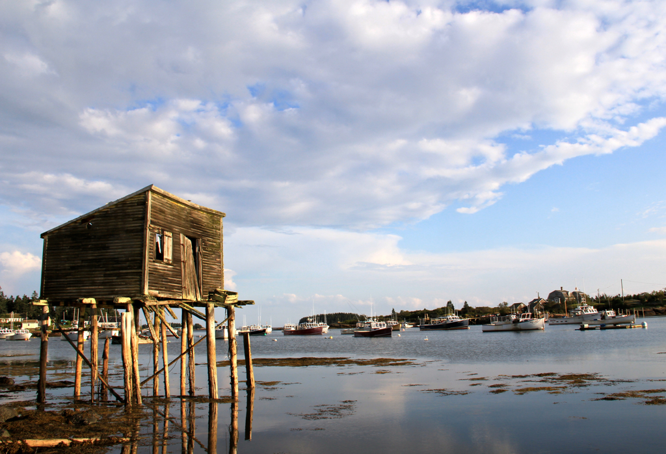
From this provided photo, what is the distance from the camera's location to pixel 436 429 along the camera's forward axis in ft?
57.6

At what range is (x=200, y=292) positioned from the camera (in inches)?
833

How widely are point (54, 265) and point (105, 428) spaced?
7345mm

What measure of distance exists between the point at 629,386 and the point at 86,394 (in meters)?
30.9

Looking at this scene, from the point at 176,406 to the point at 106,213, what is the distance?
9.48m

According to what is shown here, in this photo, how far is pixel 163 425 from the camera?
56.4 ft

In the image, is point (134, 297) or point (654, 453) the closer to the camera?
point (654, 453)

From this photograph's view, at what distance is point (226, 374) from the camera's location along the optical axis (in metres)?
36.9

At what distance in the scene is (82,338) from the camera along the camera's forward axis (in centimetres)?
2400

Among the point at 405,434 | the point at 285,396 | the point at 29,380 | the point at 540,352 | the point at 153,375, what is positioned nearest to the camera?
the point at 405,434

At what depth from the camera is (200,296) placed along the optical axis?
21.0 metres

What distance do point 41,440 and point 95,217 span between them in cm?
889

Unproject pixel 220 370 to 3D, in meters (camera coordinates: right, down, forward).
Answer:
(-10.08, 12.88, 40.97)

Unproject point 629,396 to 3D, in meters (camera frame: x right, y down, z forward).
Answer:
(14.66, 8.37, 22.53)

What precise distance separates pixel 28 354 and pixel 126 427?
63.3 meters

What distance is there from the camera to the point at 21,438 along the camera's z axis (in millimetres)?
13352

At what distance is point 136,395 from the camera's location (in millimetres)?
19891

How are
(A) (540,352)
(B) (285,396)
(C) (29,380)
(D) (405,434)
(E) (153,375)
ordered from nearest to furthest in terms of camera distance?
(D) (405,434) < (E) (153,375) < (B) (285,396) < (C) (29,380) < (A) (540,352)

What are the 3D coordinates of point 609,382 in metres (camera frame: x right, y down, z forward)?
(16.88, 9.46, 27.83)

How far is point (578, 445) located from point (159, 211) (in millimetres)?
17558

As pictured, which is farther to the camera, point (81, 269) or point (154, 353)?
point (154, 353)

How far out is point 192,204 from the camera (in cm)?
2128

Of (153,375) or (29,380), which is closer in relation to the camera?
(153,375)
